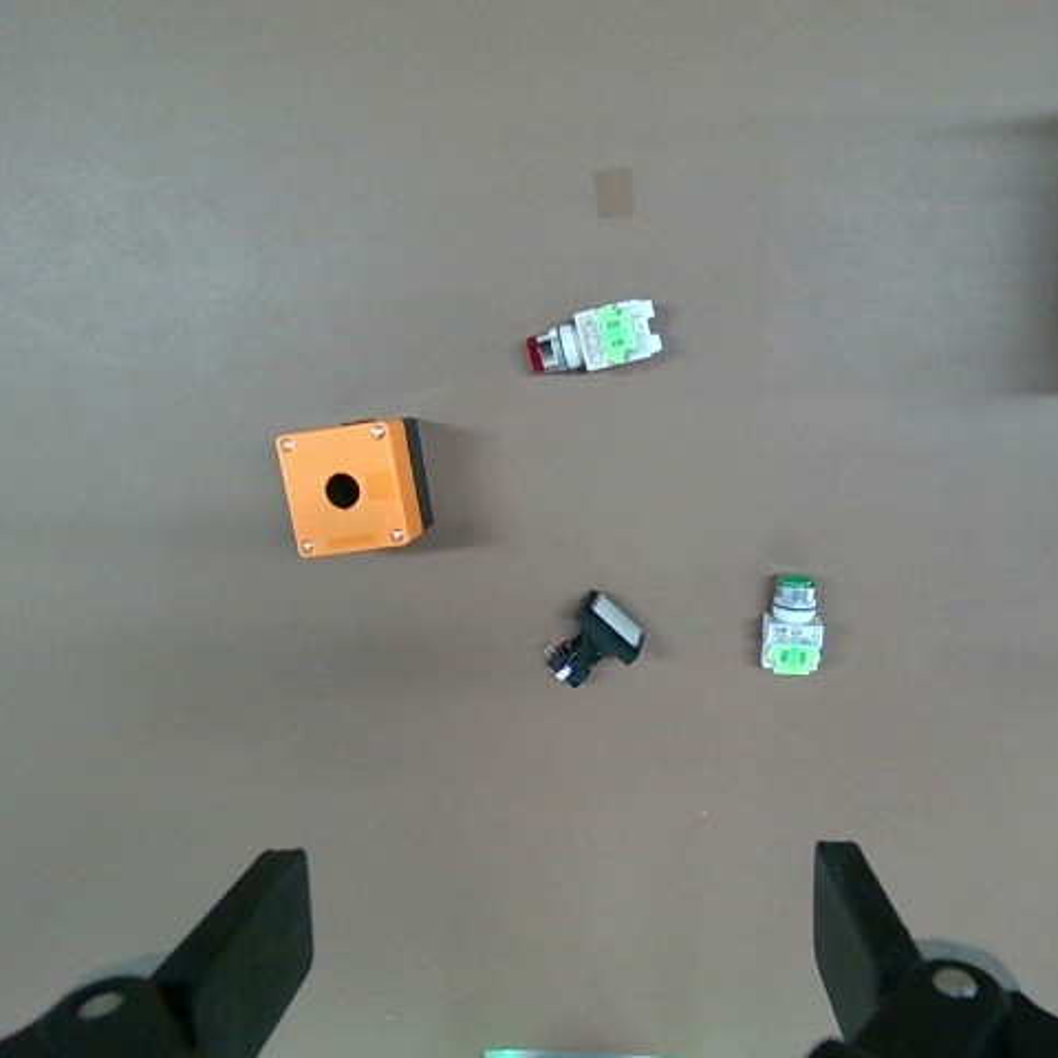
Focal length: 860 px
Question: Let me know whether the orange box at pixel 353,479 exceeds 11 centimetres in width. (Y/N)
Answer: N

